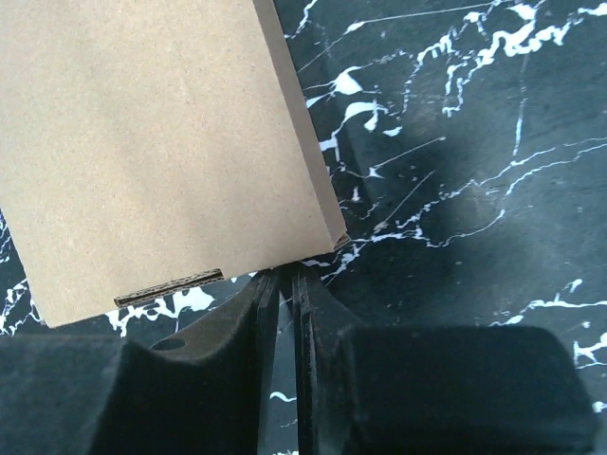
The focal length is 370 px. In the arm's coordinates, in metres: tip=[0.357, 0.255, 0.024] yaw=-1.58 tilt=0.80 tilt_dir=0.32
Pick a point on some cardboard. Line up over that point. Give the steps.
Cardboard: at (163, 171)
Where the gripper would land: (285, 271)
Error right in the picture ≈ -0.035 m
Error up in the picture ≈ 0.040 m
Picture right, in the arm's axes = (cos(yaw), sin(yaw)) = (cos(-1.58), sin(-1.58)) = (-0.009, -1.000)
Picture up, in the arm's axes = (-sin(yaw), cos(yaw)) = (1.000, -0.009)
Move = error right × picture right + error up × picture up = -0.035 × (-0.009, -1.000) + 0.040 × (1.000, -0.009) = (0.040, 0.035) m
Goal = tip + move = (0.357, 0.255) + (0.040, 0.035) = (0.397, 0.290) m
Length of the move = √(0.040² + 0.035²) = 0.053 m
Lined up to begin with (within 0.02 m)? 0.053 ≥ 0.02, so no
